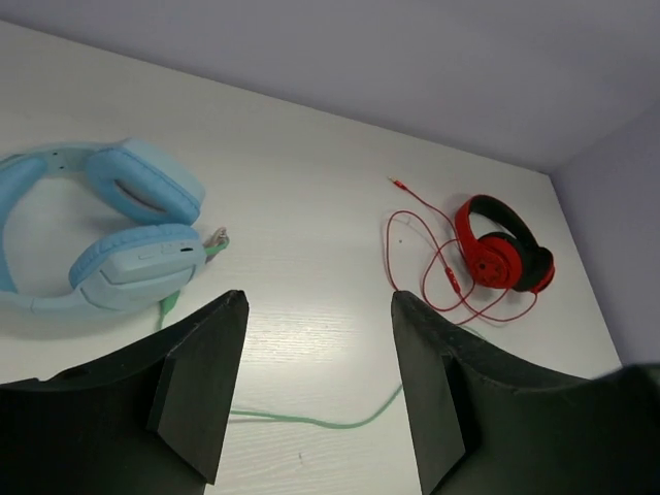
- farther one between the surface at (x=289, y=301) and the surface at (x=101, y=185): the surface at (x=289, y=301)
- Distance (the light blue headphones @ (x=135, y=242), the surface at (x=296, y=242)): 224 mm
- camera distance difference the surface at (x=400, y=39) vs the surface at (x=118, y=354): 477 mm
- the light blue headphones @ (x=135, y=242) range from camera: 345 mm
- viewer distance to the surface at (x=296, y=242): 533 mm
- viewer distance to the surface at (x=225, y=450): 395 mm
